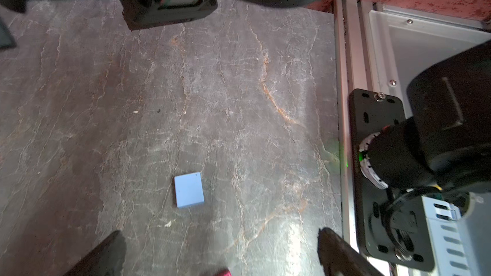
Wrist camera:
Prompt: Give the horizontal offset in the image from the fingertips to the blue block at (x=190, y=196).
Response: 1.3in to the left

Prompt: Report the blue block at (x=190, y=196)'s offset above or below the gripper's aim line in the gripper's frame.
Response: 2.6in down

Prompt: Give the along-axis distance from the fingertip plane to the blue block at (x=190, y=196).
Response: 3.6in

